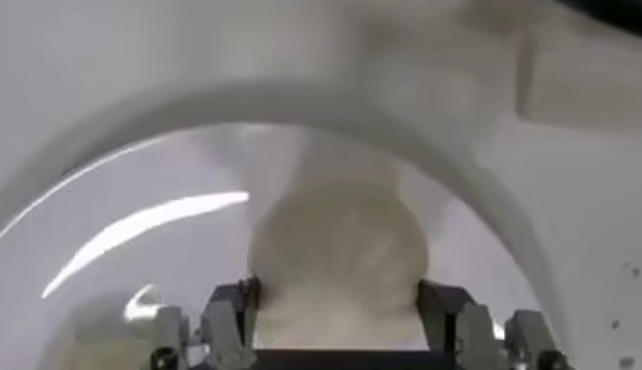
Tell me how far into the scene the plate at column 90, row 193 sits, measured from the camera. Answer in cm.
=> 26.7 cm
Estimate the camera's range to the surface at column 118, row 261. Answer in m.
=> 0.282 m
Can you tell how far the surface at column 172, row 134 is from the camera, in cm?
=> 26.7 cm
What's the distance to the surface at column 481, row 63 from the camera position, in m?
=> 0.313 m
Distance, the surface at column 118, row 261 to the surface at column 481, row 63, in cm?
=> 21.0 cm
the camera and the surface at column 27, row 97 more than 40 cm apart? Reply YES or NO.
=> NO
